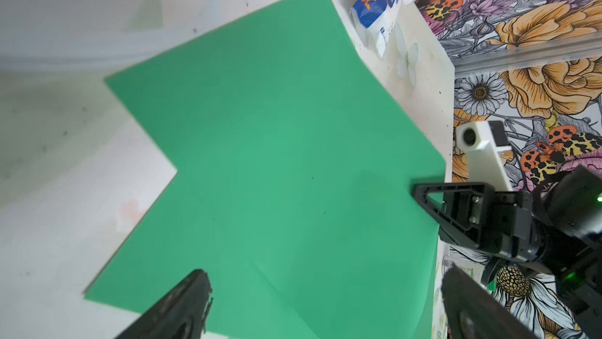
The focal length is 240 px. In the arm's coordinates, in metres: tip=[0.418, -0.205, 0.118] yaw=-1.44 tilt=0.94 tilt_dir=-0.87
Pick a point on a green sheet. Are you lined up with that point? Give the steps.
Green sheet: pixel (299, 153)
Going straight down, the gripper lands at: (208, 223)
Gap right in the picture ≈ 0.084 m
Gap up in the picture ≈ 0.041 m
Picture right, in the arm's axes = (cos(yaw), sin(yaw)) = (cos(-1.44), sin(-1.44)) = (0.130, -0.991)
Picture up, in the arm's axes = (-sin(yaw), cos(yaw)) = (0.991, 0.130)
Move = gap right * picture right + gap up * picture up = 0.084 * (0.130, -0.991) + 0.041 * (0.991, 0.130) = (0.052, -0.078) m
Target = tip + move = (0.418, -0.205) + (0.052, -0.078) = (0.470, -0.283) m
Length of the move = sqrt(0.052^2 + (-0.078)^2) = 0.094 m
Lined up (within 0.02 m)? 0.094 >= 0.02, so no
